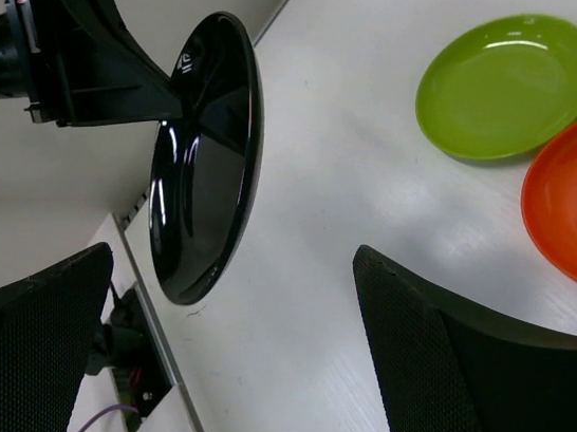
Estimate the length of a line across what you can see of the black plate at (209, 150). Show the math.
Actual size ≈ 13.3 cm
Opposite edges: (185, 303), (228, 14)
Apparent size = √((228 - 185)² + (303 - 14)²) = 292 px
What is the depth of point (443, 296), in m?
0.094
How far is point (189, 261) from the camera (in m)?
0.216
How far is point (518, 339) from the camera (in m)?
0.065
